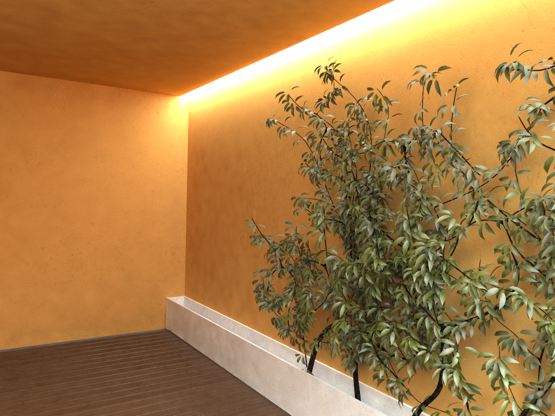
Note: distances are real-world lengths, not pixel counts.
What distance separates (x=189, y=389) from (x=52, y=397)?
44.4 inches

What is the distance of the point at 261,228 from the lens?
4.68 metres

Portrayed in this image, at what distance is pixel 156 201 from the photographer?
6084 mm

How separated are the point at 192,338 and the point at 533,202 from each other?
13.6ft

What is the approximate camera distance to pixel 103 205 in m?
5.73

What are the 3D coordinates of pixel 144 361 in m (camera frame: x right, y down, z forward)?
(-1.37, 1.57, 4.93)

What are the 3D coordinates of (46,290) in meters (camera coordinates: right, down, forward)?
(-2.61, 0.93, 5.42)

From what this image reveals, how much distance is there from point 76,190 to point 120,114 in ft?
3.47

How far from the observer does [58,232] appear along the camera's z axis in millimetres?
5476

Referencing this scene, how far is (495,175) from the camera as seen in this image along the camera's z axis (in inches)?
97.6

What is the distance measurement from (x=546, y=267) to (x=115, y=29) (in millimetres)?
3373

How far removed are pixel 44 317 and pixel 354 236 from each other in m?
4.07

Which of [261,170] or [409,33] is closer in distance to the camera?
[409,33]

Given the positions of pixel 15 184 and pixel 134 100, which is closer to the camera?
pixel 15 184

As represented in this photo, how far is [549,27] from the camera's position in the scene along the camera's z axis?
7.77 feet

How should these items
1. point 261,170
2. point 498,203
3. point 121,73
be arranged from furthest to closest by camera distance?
point 121,73
point 261,170
point 498,203

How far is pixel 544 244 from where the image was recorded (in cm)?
209

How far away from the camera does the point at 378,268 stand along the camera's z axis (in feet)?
9.31

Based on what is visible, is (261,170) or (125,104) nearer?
(261,170)

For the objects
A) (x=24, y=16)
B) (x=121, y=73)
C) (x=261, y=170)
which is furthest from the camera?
(x=121, y=73)

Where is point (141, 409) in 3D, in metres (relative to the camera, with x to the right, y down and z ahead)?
(-1.08, 1.60, 3.82)

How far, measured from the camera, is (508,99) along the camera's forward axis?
2.55 meters

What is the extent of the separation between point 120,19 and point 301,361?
3053 millimetres
